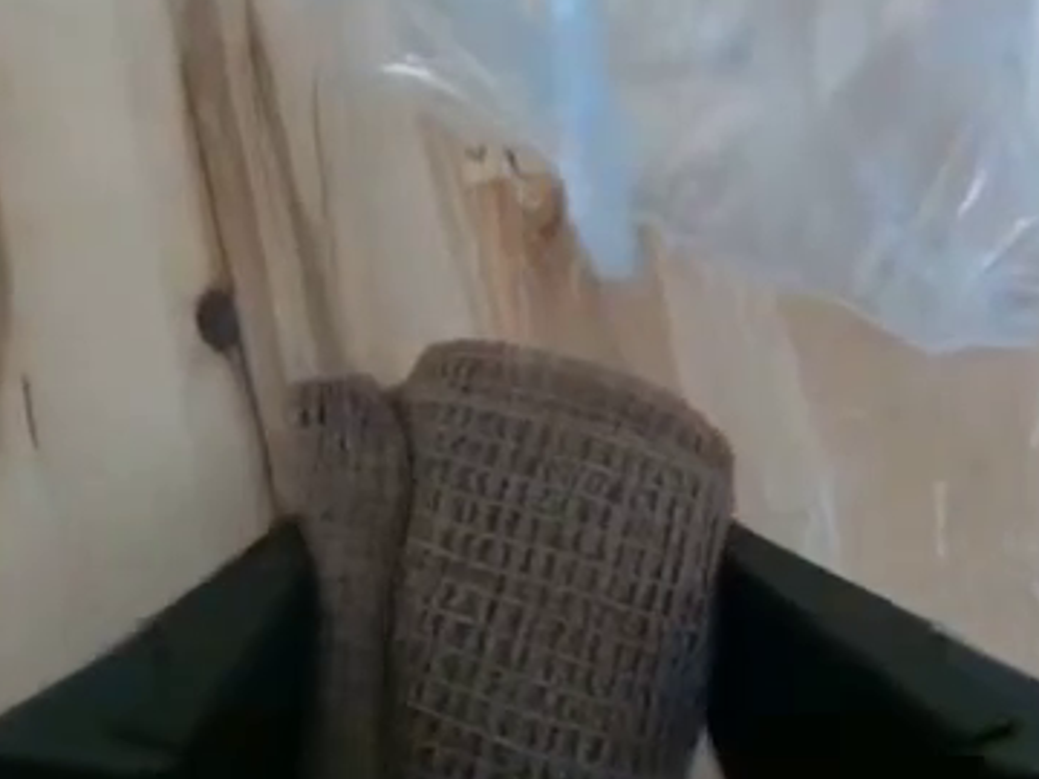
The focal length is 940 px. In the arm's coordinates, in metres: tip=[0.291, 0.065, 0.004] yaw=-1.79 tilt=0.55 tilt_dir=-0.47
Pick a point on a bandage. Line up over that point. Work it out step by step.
Bandage: at (549, 572)
Spot straight below the gripper: (519, 554)
Offset right in the image ≈ -0.003 m
Offset up in the image ≈ -0.002 m
Image right, in the arm's axes = (cos(yaw), sin(yaw)) = (cos(-1.79), sin(-1.79)) = (-0.217, -0.976)
Image up, in the arm's axes = (-sin(yaw), cos(yaw)) = (0.976, -0.217)
Move = offset right × image right + offset up × image up = -0.003 × (-0.217, -0.976) + (-0.002) × (0.976, -0.217) = (-0.001, 0.003) m
Target = tip + move = (0.291, 0.065) + (-0.001, 0.003) = (0.290, 0.068) m
Distance to move = √((-0.001)² + 0.003²) = 0.003 m
Lined up before the move (within 0.02 m)? 0.003 < 0.02, so yes
